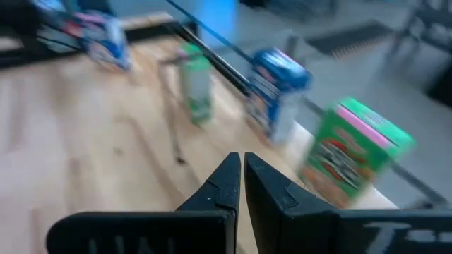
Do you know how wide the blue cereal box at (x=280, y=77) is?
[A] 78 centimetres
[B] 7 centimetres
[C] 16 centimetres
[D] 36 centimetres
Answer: [B] 7 centimetres
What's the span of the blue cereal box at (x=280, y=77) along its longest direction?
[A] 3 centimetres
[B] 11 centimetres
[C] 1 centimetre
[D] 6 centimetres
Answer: [B] 11 centimetres
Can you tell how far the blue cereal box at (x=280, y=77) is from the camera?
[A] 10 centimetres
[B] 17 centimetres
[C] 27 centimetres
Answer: [C] 27 centimetres
